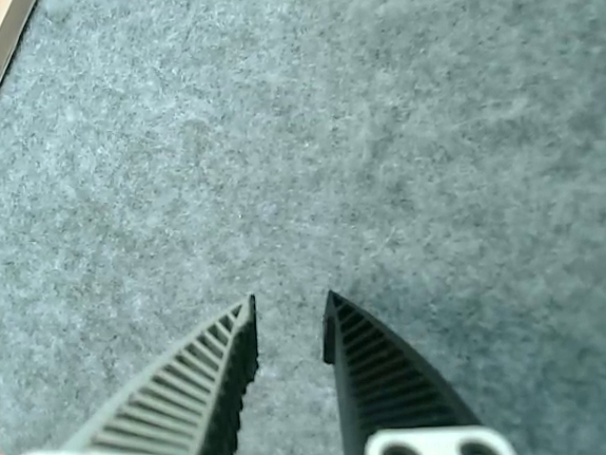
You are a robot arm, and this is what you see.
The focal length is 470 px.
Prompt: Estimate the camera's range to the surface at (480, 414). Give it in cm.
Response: Relative to the camera, the surface at (480, 414) sits at a depth of 13.1 cm.

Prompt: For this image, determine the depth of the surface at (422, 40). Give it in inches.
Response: The depth of the surface at (422, 40) is 5.9 in.

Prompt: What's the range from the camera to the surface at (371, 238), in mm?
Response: From where the picture was taken, the surface at (371, 238) is about 148 mm away.

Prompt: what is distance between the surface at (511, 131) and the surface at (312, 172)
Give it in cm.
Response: The straight-line distance between the surface at (511, 131) and the surface at (312, 172) is 6.1 cm.

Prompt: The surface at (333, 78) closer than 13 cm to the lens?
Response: no

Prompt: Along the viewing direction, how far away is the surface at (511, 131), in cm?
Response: From the lens, the surface at (511, 131) is about 13.7 cm away.

